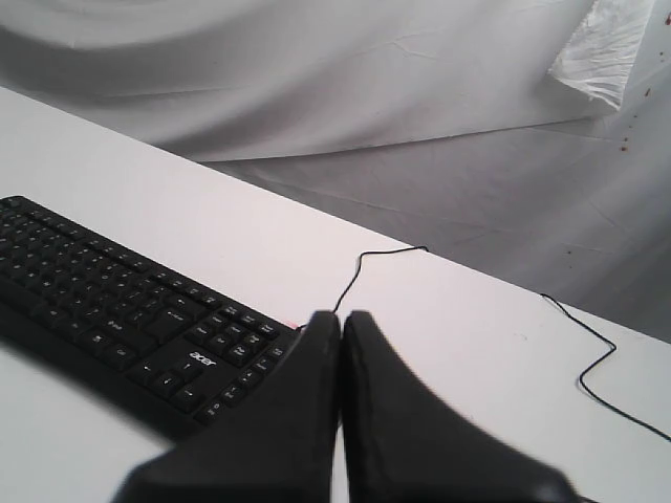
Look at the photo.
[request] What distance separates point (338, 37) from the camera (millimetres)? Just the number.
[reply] 1178
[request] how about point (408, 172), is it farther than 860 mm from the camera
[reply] Yep.
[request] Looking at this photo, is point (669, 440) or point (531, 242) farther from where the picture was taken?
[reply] point (531, 242)
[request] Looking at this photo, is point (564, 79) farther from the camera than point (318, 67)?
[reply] Nope.
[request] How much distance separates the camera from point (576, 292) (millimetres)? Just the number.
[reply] 1196
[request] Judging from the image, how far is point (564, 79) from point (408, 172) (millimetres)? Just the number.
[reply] 383
